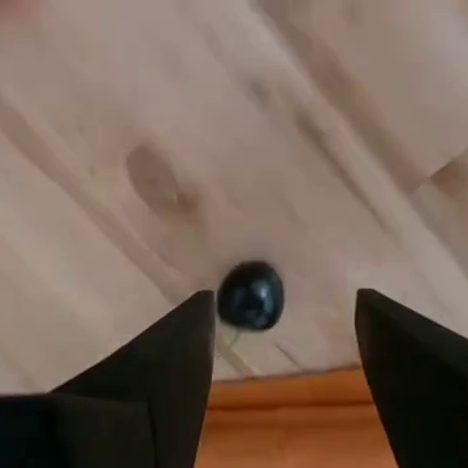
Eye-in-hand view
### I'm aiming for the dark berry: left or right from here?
Left, no doubt.

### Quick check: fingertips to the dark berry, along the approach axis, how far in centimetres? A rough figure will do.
I'd say 3 centimeters.

